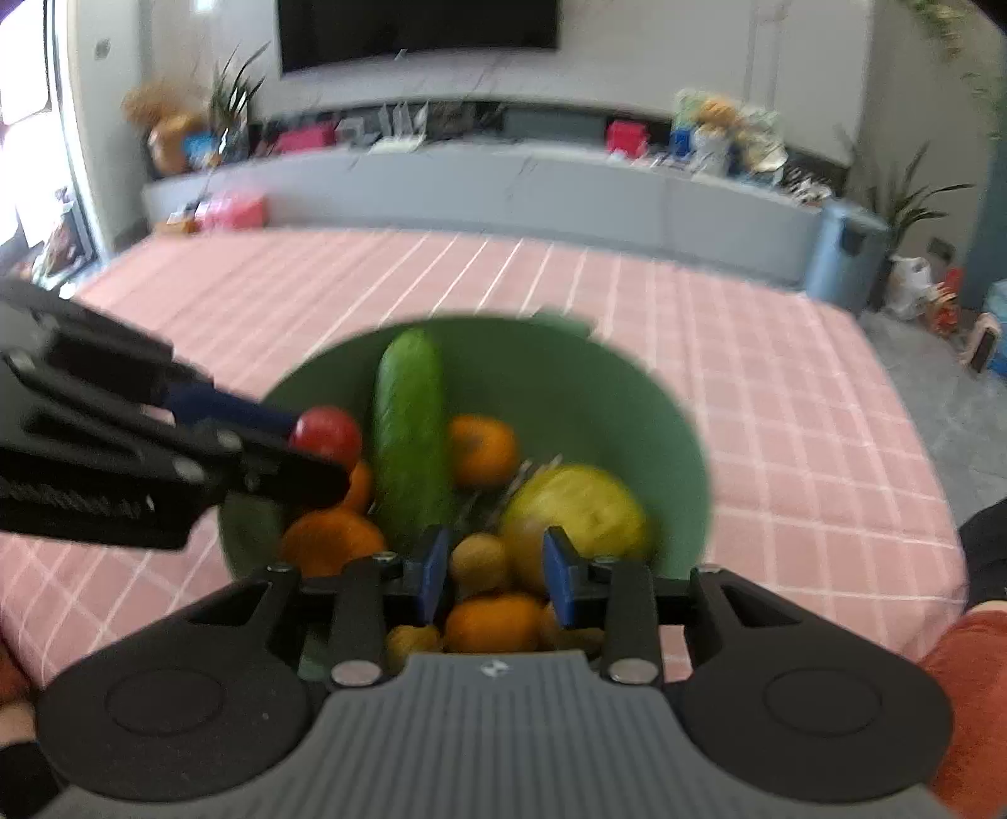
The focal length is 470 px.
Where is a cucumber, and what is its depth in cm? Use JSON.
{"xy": [410, 429], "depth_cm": 20.0}
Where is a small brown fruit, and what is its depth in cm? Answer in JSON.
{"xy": [480, 561], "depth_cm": 17.5}
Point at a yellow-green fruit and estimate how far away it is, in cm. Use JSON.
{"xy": [573, 511], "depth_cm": 17.6}
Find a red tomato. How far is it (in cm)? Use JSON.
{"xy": [328, 432], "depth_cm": 14.9}
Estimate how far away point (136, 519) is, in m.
0.072
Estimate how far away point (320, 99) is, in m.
1.605
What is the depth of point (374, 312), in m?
0.403
